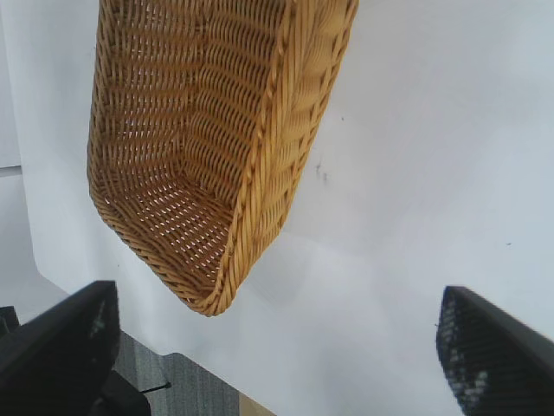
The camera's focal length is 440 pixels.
### What is the direct line distance between point (x=318, y=291) and point (x=69, y=373)?
(a) 90cm
(b) 48cm
(c) 26cm
c

### Please verify whether the lens is less than 20cm from point (x=117, y=126).
(a) Yes
(b) No
b

### Less than 10cm between the lens and point (x=433, y=21)?
(a) Yes
(b) No
b

### What's the distance from my viewpoint to point (x=384, y=48)?
(a) 5cm
(b) 16cm
(c) 9cm
(d) 28cm
d

### Is point (x=69, y=373) nearer to the camera than point (x=443, y=49), or the other way round?
(a) point (x=69, y=373)
(b) point (x=443, y=49)
a

